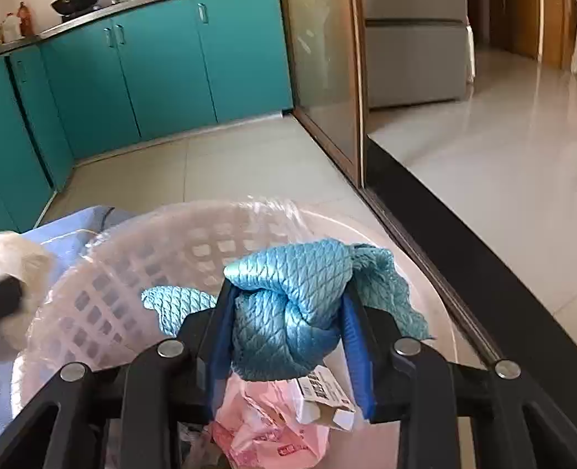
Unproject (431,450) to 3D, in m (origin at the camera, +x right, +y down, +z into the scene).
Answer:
(0.025, 0.040, 0.049)

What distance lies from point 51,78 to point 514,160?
7.495 ft

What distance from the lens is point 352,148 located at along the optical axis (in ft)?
3.692

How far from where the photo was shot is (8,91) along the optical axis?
0.954m

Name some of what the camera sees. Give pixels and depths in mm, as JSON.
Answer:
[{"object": "white label", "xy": [324, 398], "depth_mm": 228}, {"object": "knotted blue cloth", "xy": [291, 299], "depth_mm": 106}, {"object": "teal cabinets", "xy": [164, 61], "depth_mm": 1451}]

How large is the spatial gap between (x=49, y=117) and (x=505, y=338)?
198.5 centimetres

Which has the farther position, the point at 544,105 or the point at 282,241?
the point at 544,105

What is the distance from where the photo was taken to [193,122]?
1687 mm

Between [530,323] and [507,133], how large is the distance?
3.969ft

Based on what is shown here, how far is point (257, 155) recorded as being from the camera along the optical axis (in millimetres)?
1477

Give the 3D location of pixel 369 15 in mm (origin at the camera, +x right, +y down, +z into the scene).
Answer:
(402, -1069, 1388)

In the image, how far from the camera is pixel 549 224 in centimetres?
90.3

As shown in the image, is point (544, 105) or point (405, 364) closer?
point (405, 364)

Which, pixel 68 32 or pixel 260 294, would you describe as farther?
pixel 68 32

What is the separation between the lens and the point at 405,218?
100.6 cm

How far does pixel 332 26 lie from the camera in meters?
0.976

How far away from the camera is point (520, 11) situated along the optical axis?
2738 millimetres

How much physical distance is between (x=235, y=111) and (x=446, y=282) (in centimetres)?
138.5
